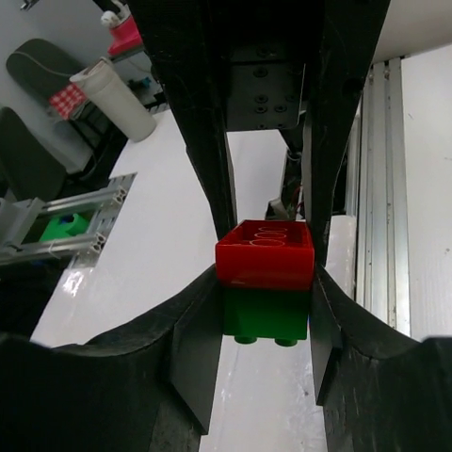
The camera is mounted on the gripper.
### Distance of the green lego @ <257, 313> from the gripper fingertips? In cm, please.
I'd put it at 2.5 centimetres.

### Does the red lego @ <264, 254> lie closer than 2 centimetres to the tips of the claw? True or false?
False.

